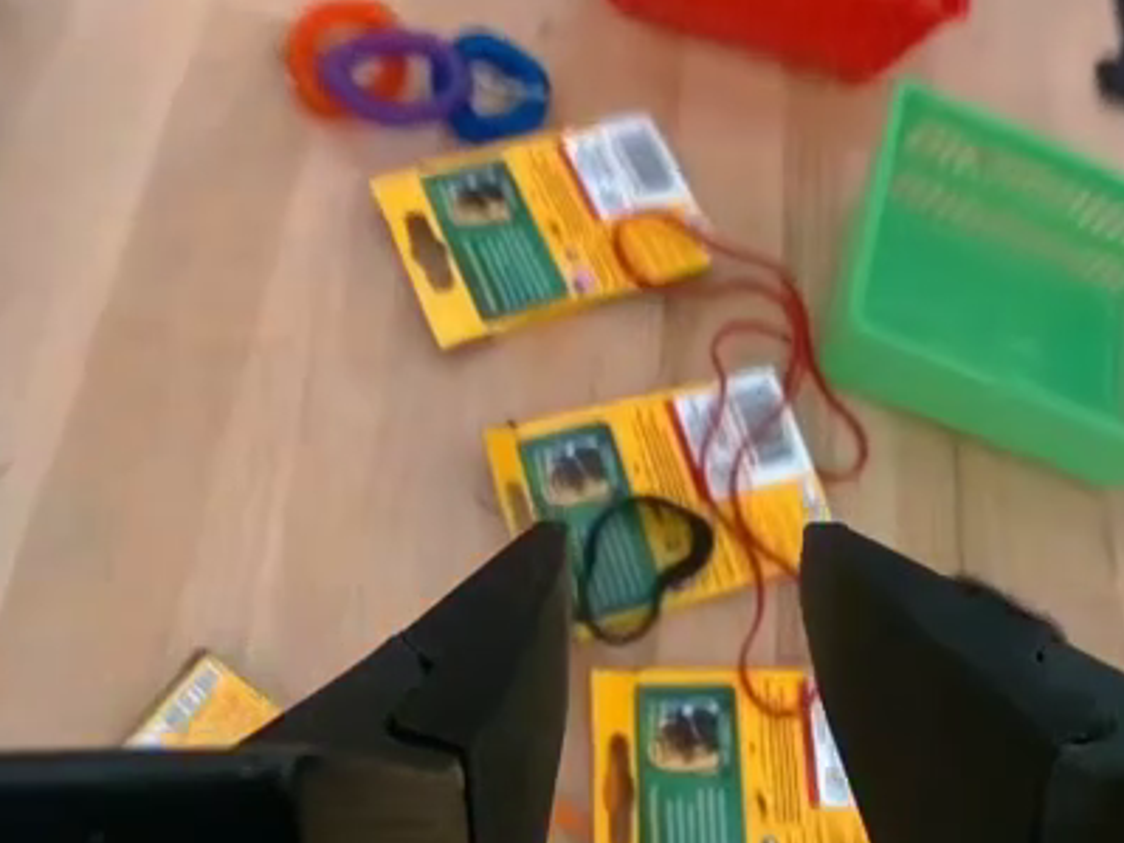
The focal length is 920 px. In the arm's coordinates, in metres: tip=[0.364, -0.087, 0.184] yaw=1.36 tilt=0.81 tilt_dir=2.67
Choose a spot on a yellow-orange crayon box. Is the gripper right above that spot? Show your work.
Yellow-orange crayon box: at (595, 455)
Where the gripper would land: (480, 707)
Error right in the picture ≈ 0.032 m
Error up in the picture ≈ 0.079 m
Picture right, in the arm's axes = (cos(yaw), sin(yaw)) = (cos(1.36), sin(1.36)) = (0.209, 0.978)
Picture up, in the arm's axes = (-sin(yaw), cos(yaw)) = (-0.978, 0.209)
Move = error right · picture right + error up · picture up = 0.032 · (0.209, 0.978) + 0.079 · (-0.978, 0.209) = (-0.071, 0.048) m
New position = tip + move = (0.364, -0.087) + (-0.071, 0.048) = (0.293, -0.039) m
Distance to move = √((-0.071)² + 0.048²) = 0.086 m
Lined up (within 0.02 m)? 0.086 ≥ 0.02, so no
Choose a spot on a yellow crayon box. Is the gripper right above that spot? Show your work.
Yellow crayon box: at (502, 212)
Where the gripper would land: (480, 707)
Error right in the picture ≈ -0.004 m
Error up in the picture ≈ 0.167 m
Picture right, in the arm's axes = (cos(yaw), sin(yaw)) = (cos(1.36), sin(1.36)) = (0.209, 0.978)
Picture up, in the arm's axes = (-sin(yaw), cos(yaw)) = (-0.978, 0.209)
Move = error right · picture right + error up · picture up = -0.004 · (0.209, 0.978) + 0.167 · (-0.978, 0.209) = (-0.164, 0.031) m
New position = tip + move = (0.364, -0.087) + (-0.164, 0.031) = (0.200, -0.056) m
Distance to move = √((-0.164)² + 0.031²) = 0.167 m
Lined up (within 0.02 m)? 0.167 ≥ 0.02, so no
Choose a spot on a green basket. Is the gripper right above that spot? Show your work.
Green basket: at (1040, 308)
Where the gripper would land: (480, 707)
Error right in the picture ≈ 0.223 m
Error up in the picture ≈ 0.163 m
Picture right, in the arm's axes = (cos(yaw), sin(yaw)) = (cos(1.36), sin(1.36)) = (0.209, 0.978)
Picture up, in the arm's axes = (-sin(yaw), cos(yaw)) = (-0.978, 0.209)
Move = error right · picture right + error up · picture up = 0.223 · (0.209, 0.978) + 0.163 · (-0.978, 0.209) = (-0.113, 0.252) m
New position = tip + move = (0.364, -0.087) + (-0.113, 0.252) = (0.251, 0.165) m
Distance to move = √((-0.113)² + 0.252²) = 0.276 m
Lined up (within 0.02 m)? 0.276 ≥ 0.02, so no
